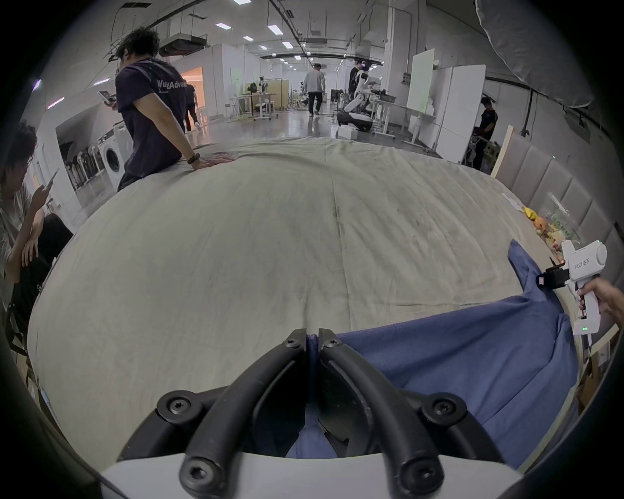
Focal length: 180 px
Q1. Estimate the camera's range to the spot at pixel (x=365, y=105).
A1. about 9.4 feet

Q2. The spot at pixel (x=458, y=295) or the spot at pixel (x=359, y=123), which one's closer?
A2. the spot at pixel (x=458, y=295)

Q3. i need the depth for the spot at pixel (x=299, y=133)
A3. about 9.4 feet

